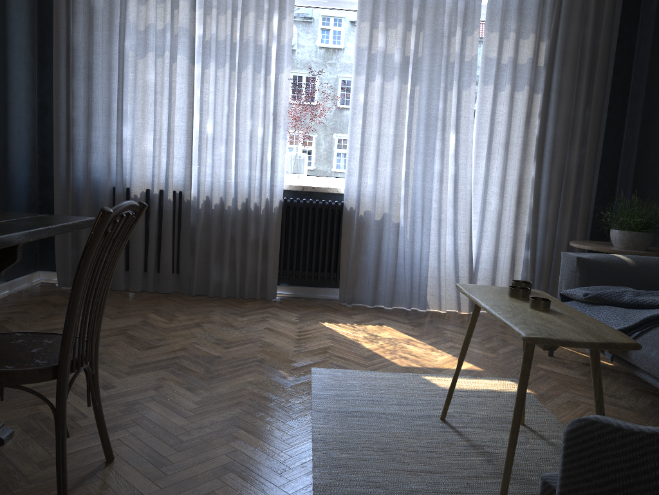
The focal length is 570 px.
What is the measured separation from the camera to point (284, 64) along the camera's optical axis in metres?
3.91

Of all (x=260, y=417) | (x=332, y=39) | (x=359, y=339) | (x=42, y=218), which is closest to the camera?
(x=42, y=218)

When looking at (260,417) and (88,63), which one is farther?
(88,63)

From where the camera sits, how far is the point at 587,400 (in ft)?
8.41

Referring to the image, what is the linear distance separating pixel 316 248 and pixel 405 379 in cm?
181

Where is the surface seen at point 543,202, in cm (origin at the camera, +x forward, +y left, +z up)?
(412, -155, 39)

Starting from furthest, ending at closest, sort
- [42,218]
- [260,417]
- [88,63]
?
[88,63] > [260,417] > [42,218]

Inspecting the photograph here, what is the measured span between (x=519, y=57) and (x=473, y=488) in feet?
10.3

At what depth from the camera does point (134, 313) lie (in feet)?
11.6

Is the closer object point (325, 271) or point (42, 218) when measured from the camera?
point (42, 218)

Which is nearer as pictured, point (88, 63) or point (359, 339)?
point (359, 339)

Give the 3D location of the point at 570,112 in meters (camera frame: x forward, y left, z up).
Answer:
(4.00, -1.69, 1.01)

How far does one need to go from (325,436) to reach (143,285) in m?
2.54

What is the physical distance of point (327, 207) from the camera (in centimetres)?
414

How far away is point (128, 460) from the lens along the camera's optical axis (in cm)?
178

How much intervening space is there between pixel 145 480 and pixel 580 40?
152 inches

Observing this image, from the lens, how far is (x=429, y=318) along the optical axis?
12.8ft

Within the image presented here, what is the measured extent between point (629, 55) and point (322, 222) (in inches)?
100

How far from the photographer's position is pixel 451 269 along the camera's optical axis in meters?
4.15

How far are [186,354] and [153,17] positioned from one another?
95.1 inches

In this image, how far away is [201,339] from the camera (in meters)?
3.08

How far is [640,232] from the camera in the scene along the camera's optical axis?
330 centimetres

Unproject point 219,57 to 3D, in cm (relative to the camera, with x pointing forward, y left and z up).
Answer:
(387, 75, 135)
